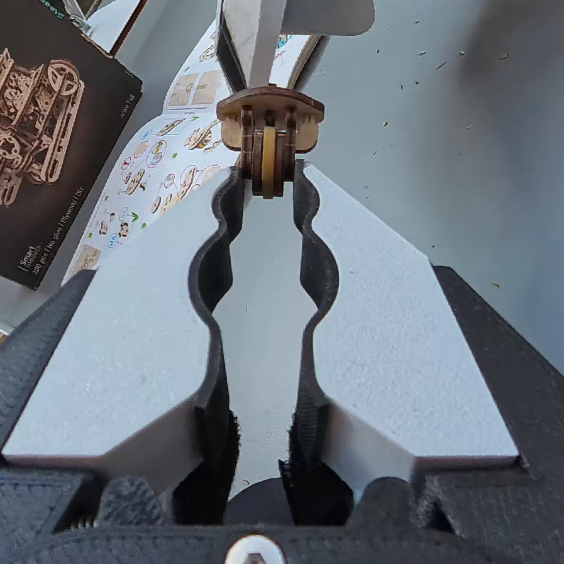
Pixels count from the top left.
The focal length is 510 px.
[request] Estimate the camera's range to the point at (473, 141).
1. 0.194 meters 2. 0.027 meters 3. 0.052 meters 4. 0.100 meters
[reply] 1
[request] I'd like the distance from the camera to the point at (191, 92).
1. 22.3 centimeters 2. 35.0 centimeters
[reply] 2
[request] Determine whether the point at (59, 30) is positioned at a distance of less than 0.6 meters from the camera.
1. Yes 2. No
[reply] 1
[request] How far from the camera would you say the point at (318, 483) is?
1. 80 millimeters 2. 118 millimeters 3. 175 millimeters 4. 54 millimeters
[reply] 3
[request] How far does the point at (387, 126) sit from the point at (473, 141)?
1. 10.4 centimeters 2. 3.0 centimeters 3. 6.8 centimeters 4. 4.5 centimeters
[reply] 4
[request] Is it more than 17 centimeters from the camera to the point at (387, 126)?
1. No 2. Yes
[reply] 2
